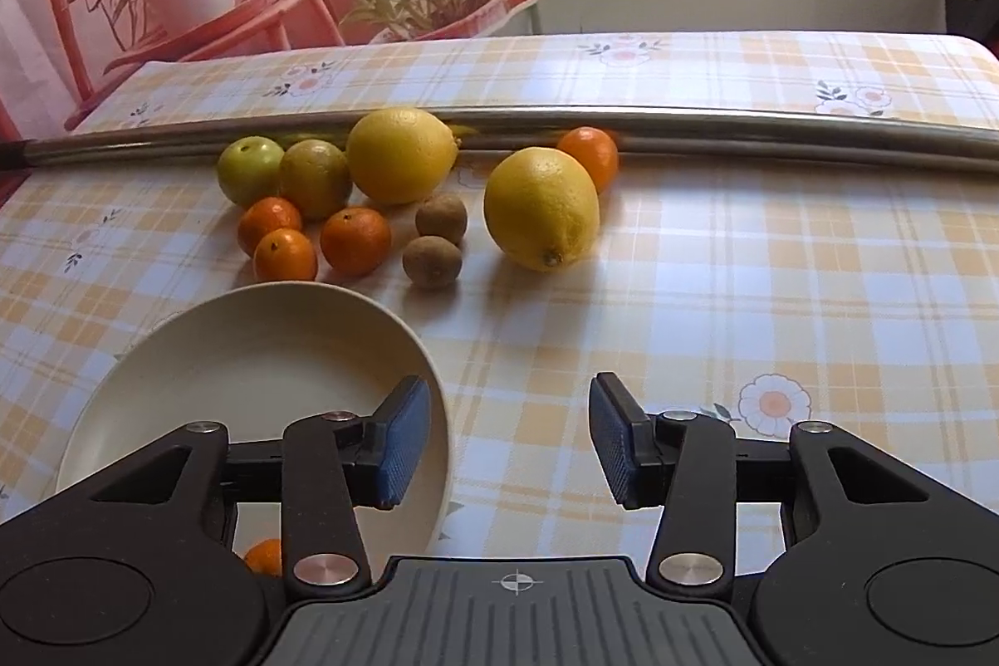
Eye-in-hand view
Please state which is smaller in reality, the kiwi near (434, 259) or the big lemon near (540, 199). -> The kiwi.
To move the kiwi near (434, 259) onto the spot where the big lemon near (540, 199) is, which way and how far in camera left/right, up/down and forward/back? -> 0.051m right, 0.028m up and 0.023m back.
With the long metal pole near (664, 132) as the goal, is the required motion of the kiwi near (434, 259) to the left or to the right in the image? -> Right.
